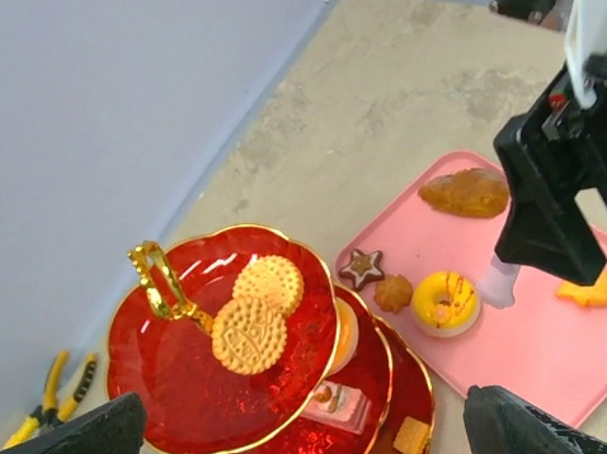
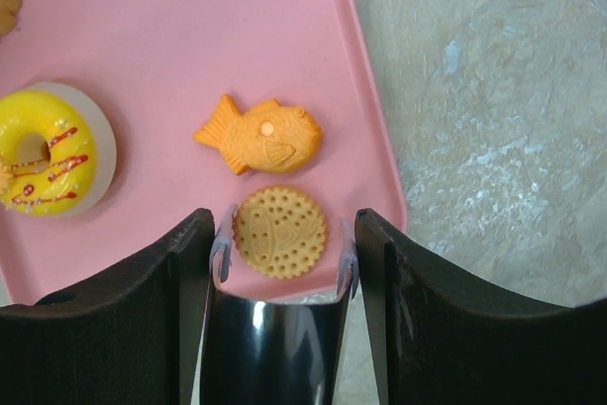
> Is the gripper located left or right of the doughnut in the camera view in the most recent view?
right
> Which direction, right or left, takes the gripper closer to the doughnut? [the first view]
right
